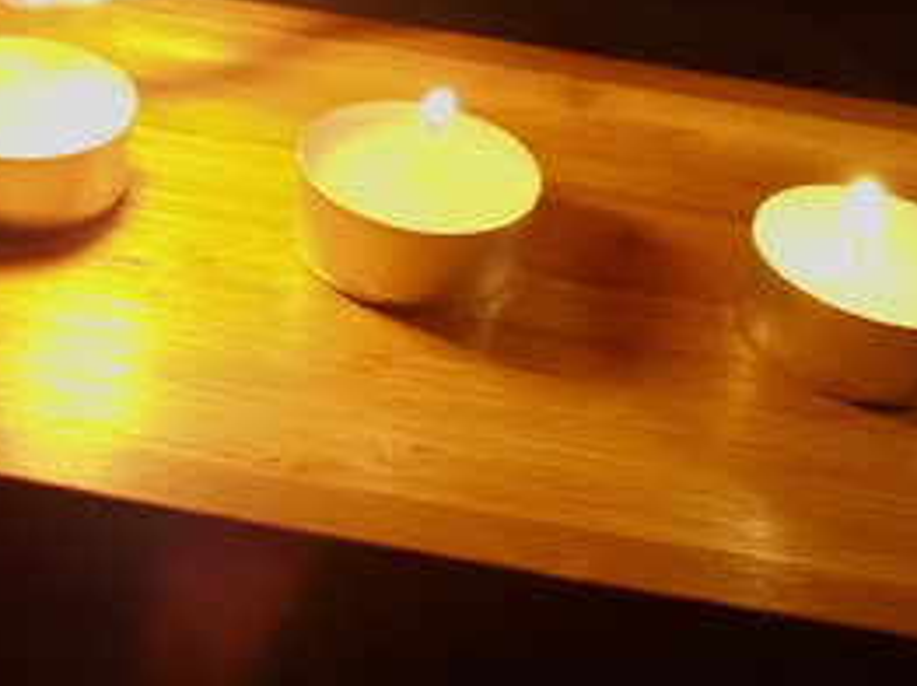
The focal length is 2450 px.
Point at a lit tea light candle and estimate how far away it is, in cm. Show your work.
Location: (414, 201)
Edges: (302, 187), (526, 218)
Span in pixels = √((526 - 302)² + (218 - 187)²) = 226 px
Actual span ≈ 3.7 cm
Depth = focal length × actual span / span in pixels = 2450 × 3.7 / 226 = 40.1 cm
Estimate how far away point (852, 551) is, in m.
0.360
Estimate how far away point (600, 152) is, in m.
0.438
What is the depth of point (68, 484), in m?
0.352
